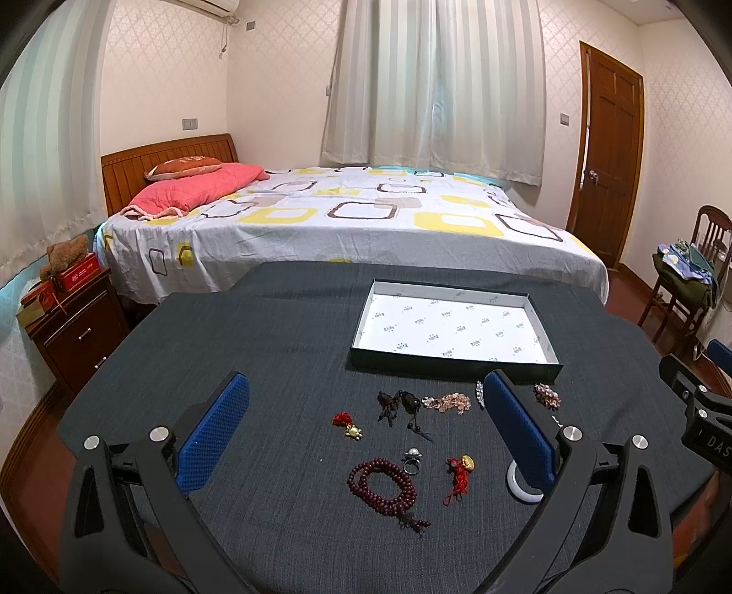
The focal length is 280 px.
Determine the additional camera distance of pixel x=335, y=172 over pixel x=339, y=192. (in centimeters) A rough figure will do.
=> approx. 60 cm
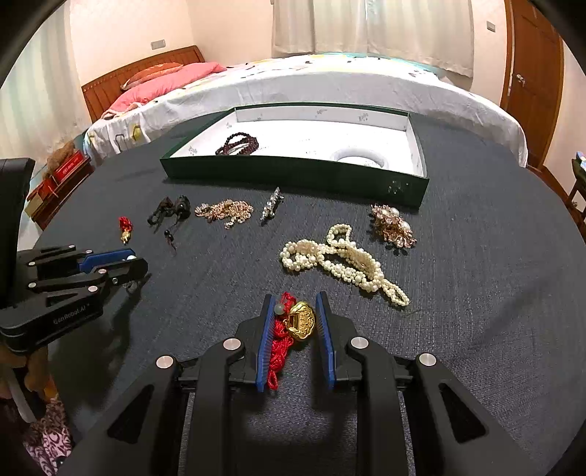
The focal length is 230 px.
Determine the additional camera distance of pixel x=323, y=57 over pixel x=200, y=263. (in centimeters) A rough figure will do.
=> approx. 96 cm
